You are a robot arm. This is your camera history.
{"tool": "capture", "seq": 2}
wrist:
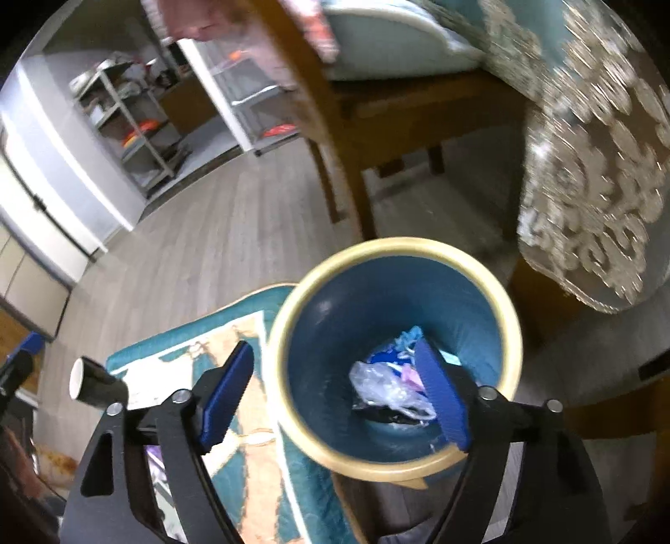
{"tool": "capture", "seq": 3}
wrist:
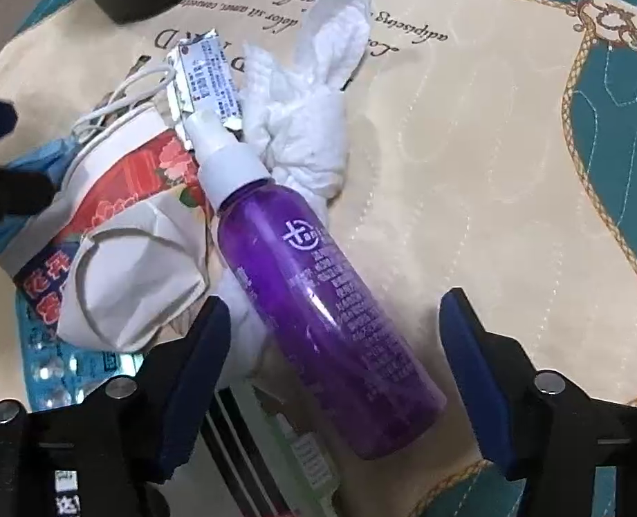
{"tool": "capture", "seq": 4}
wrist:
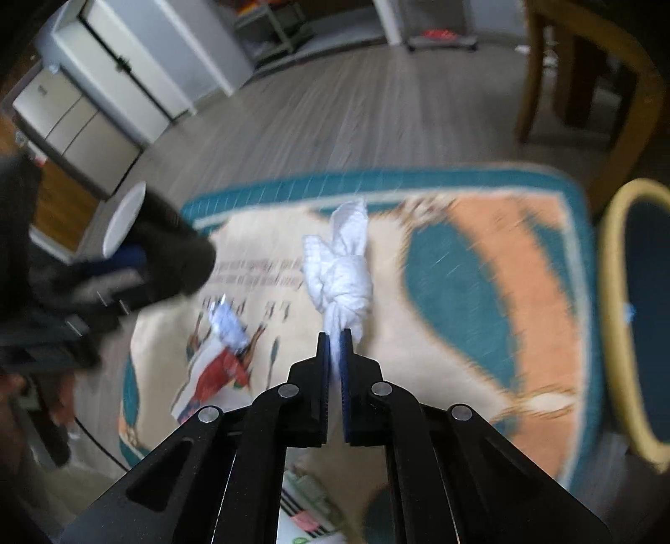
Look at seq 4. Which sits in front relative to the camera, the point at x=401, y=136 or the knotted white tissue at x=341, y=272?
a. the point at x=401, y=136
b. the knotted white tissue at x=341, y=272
b
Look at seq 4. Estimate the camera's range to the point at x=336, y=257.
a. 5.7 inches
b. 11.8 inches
a
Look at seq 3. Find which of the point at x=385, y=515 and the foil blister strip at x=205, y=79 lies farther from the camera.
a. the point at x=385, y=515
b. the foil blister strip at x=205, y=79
b
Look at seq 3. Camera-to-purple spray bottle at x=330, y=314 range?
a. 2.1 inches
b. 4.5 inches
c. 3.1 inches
b
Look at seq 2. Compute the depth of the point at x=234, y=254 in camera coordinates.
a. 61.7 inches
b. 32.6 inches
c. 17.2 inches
b
